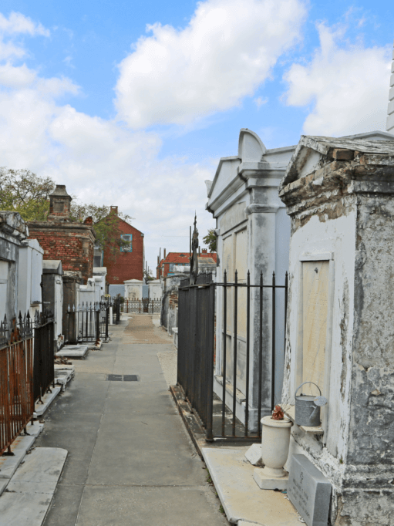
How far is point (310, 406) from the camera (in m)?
3.826
